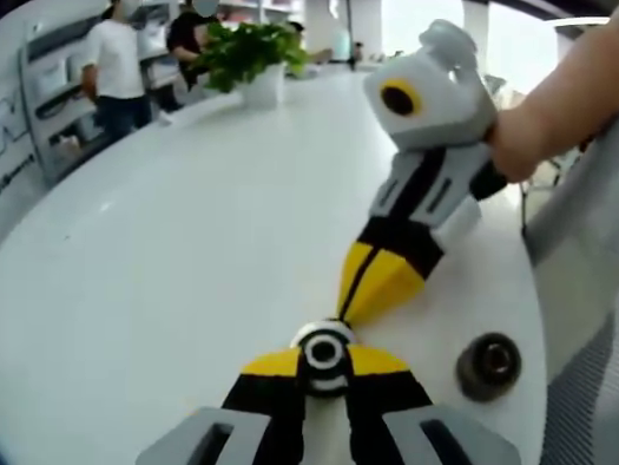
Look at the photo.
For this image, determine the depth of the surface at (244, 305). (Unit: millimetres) Approximately 172 millimetres.
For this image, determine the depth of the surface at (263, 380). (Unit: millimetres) Approximately 83 millimetres.
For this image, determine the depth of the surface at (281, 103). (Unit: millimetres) Approximately 689 millimetres.
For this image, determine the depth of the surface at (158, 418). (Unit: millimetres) Approximately 104 millimetres.
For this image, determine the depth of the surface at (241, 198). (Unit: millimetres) Approximately 281 millimetres.
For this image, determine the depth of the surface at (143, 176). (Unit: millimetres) Approximately 391 millimetres.
